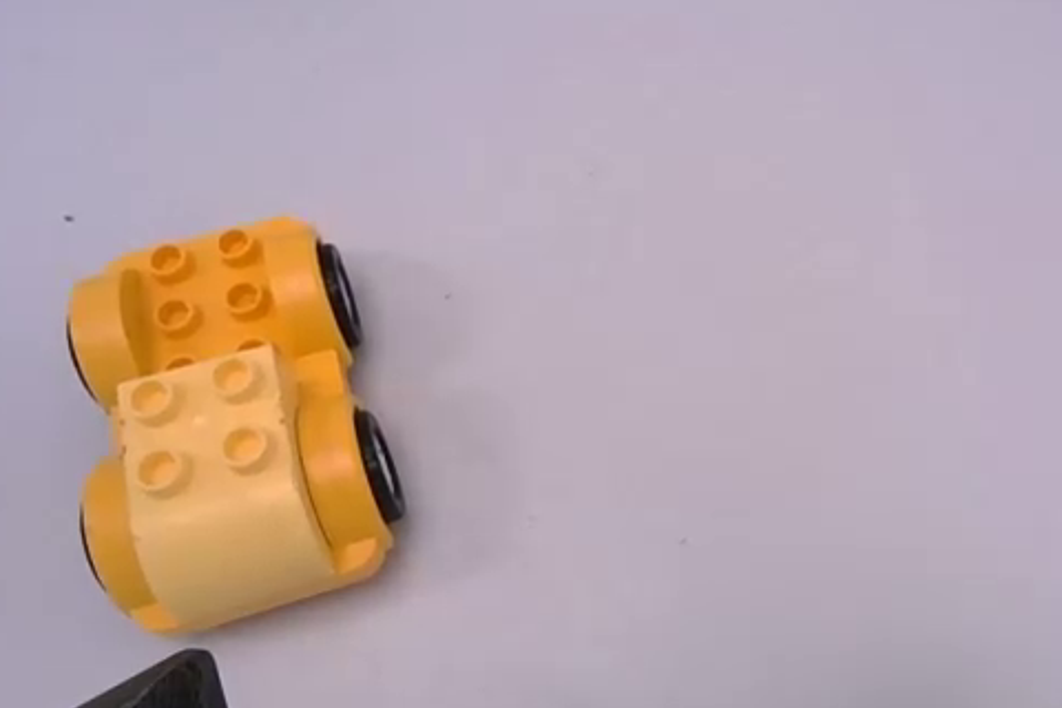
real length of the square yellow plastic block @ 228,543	5.2 centimetres.
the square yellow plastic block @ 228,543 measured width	3.3 centimetres.
